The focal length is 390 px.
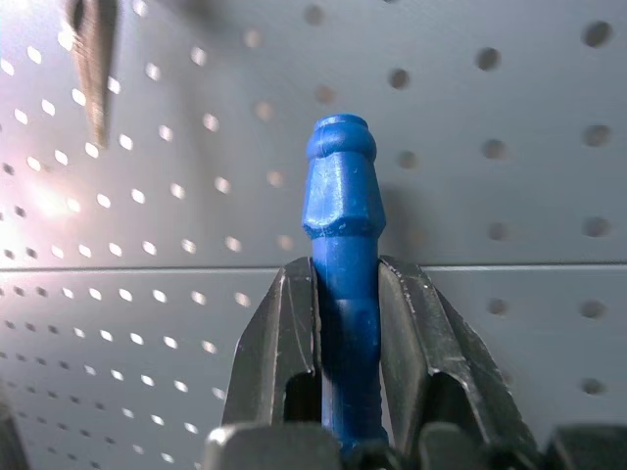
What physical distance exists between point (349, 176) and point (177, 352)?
0.138 metres

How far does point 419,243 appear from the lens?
13.7cm

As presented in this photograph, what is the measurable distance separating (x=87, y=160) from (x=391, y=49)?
14.3cm

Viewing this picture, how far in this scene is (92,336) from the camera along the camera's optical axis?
206mm

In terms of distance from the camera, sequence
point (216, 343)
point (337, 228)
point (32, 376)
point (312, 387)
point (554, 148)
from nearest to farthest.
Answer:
point (312, 387)
point (337, 228)
point (554, 148)
point (216, 343)
point (32, 376)

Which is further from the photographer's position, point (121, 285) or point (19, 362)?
point (19, 362)

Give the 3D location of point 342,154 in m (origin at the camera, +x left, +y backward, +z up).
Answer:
(-0.007, -0.097, 0.021)

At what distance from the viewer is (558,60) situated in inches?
4.36

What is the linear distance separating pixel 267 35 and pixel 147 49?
5.3 cm

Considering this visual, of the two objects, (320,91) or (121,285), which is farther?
(121,285)

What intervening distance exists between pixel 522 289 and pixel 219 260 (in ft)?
0.384

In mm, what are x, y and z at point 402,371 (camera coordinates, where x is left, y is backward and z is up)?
(-17, -72, -25)

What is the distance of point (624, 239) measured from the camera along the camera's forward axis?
11.8 centimetres

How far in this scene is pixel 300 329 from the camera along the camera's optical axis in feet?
0.230

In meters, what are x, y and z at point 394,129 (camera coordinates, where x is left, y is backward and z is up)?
(-0.027, -0.130, 0.036)

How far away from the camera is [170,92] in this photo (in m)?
0.154

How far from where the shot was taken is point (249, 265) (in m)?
0.161

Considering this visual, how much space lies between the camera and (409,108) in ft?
0.416

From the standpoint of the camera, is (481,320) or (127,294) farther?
(127,294)

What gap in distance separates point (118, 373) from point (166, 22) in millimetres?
174

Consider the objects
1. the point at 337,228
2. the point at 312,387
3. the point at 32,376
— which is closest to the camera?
the point at 312,387

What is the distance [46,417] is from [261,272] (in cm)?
19.6

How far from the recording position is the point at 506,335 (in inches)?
5.39
